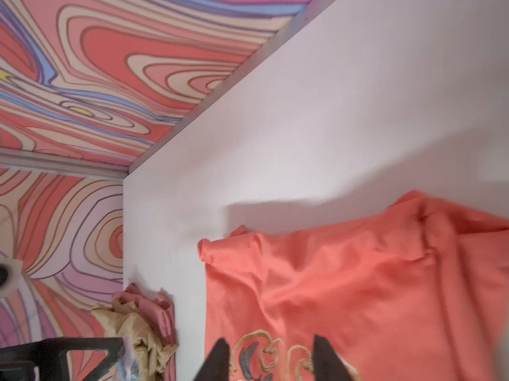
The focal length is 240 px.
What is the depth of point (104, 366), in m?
0.238
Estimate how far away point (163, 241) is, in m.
0.475
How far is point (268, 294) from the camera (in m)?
0.218
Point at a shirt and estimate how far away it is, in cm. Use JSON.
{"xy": [366, 296], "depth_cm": 16.1}
